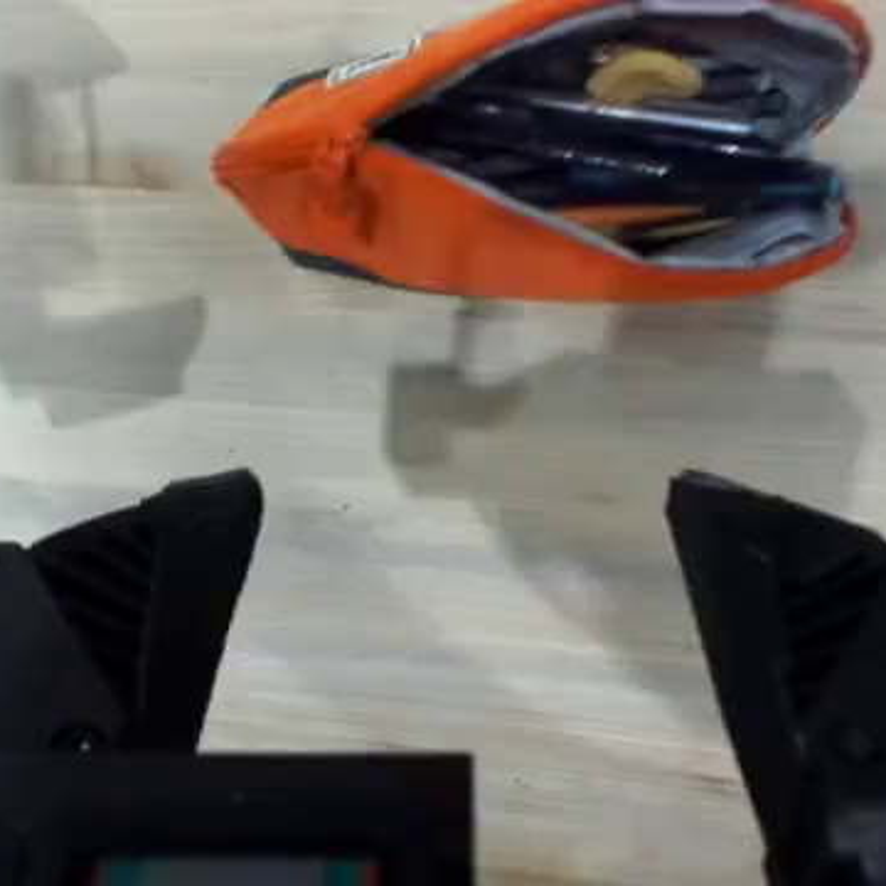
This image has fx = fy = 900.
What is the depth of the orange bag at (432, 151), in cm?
32.3
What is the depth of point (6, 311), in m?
0.413
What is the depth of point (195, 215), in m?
0.392
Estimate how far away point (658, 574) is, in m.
0.391
